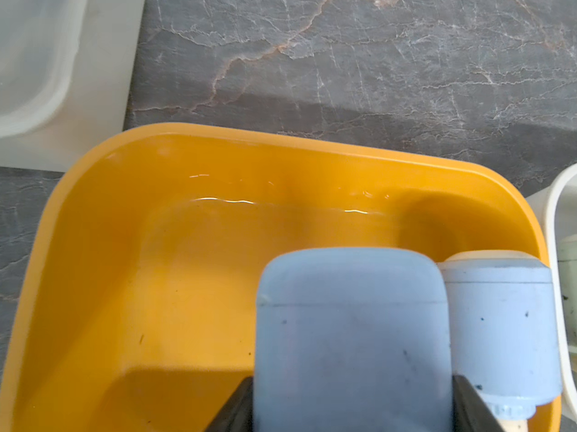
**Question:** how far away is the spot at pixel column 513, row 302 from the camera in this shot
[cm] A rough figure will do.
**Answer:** It's 12 centimeters away.

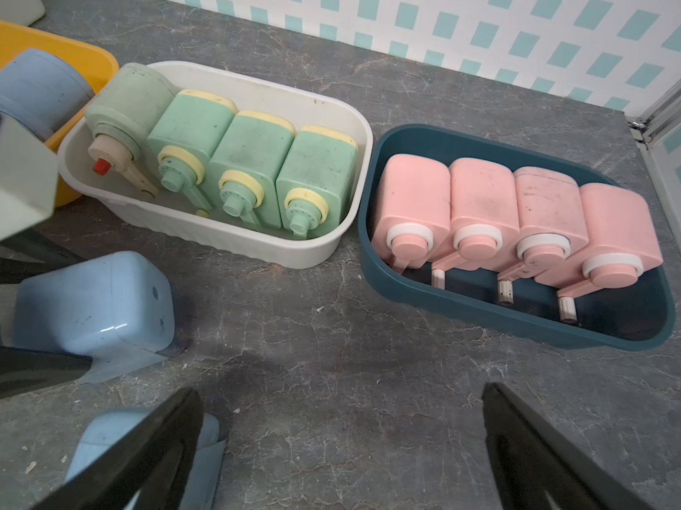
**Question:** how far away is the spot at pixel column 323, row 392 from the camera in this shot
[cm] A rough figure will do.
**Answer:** It's 23 centimeters away.

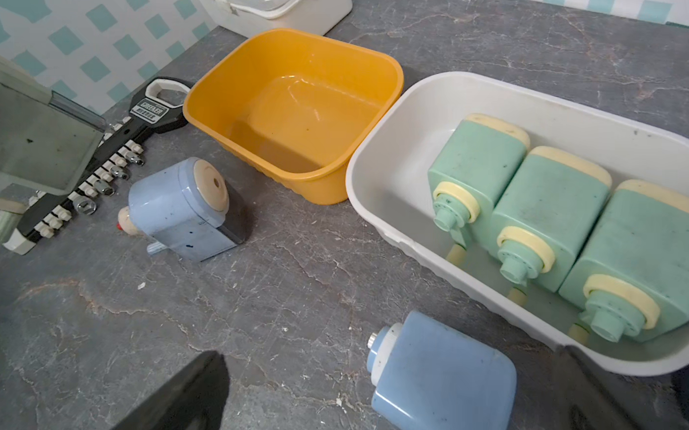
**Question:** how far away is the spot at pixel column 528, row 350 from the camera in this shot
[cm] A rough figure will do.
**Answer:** It's 23 centimeters away.

